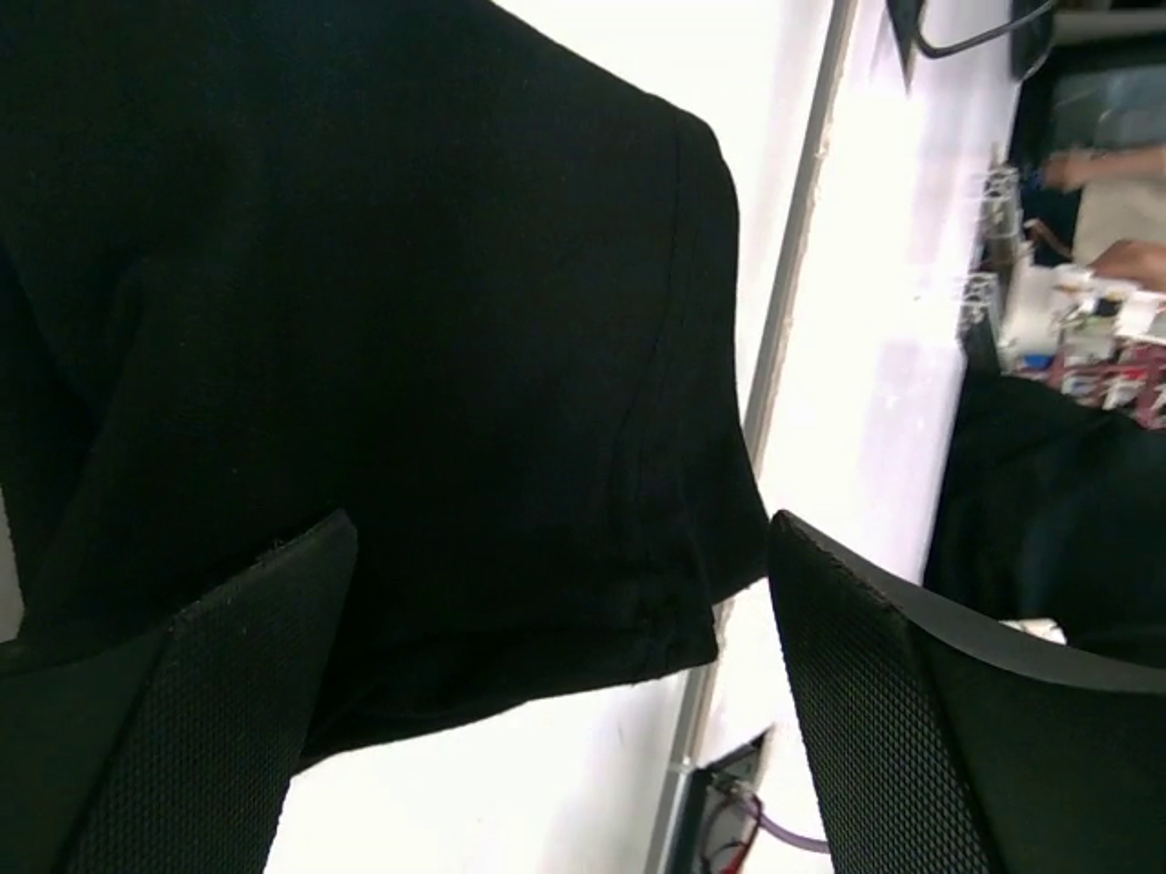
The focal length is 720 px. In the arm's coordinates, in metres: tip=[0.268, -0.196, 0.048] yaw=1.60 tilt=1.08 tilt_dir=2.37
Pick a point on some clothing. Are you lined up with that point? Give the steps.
Clothing: pixel (378, 263)
Going straight down, the gripper lands at: (467, 500)
Error right in the picture ≈ -0.018 m
Error up in the picture ≈ 0.054 m
Picture right, in the arm's axes = (cos(yaw), sin(yaw)) = (cos(1.60), sin(1.60)) = (-0.029, 1.000)
Picture up, in the arm's axes = (-sin(yaw), cos(yaw)) = (-1.000, -0.029)
Move = error right × picture right + error up × picture up = -0.018 × (-0.029, 1.000) + 0.054 × (-1.000, -0.029) = (-0.053, -0.020) m
Target = tip + move = (0.268, -0.196) + (-0.053, -0.020) = (0.215, -0.216) m
Length of the move = √((-0.053)² + (-0.020)²) = 0.057 m
Lined up (within 0.02 m)? 0.057 ≥ 0.02, so no
